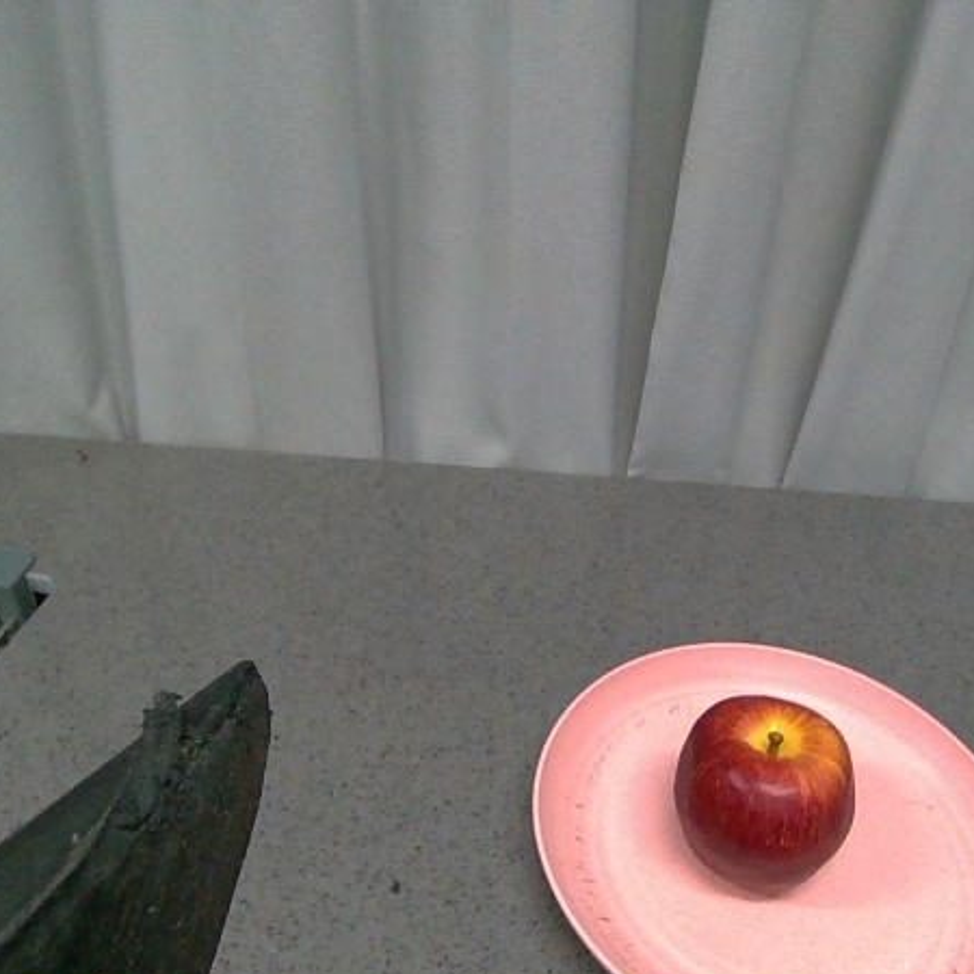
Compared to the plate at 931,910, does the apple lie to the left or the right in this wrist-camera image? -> Left.
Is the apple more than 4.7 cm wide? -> Yep.
